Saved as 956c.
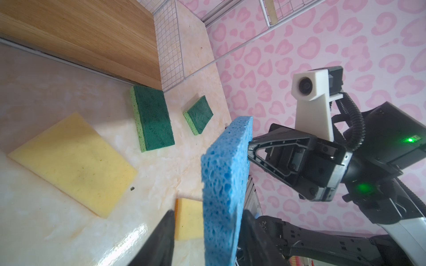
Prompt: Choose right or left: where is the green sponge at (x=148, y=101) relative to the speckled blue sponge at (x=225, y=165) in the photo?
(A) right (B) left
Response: (B)

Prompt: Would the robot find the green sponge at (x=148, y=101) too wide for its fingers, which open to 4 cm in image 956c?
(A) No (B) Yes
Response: (B)

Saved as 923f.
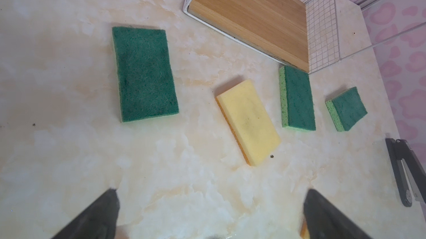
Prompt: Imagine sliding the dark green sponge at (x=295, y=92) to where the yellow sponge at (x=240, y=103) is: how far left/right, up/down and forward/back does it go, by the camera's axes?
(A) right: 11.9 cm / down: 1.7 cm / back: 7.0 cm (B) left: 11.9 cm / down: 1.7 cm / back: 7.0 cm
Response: (B)

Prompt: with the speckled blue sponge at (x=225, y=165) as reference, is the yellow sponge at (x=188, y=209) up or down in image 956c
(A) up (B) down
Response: (B)

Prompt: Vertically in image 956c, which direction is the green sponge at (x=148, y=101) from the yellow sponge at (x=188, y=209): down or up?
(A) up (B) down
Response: (A)

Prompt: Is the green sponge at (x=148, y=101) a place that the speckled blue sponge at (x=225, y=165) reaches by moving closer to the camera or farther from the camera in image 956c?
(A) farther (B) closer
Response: (A)

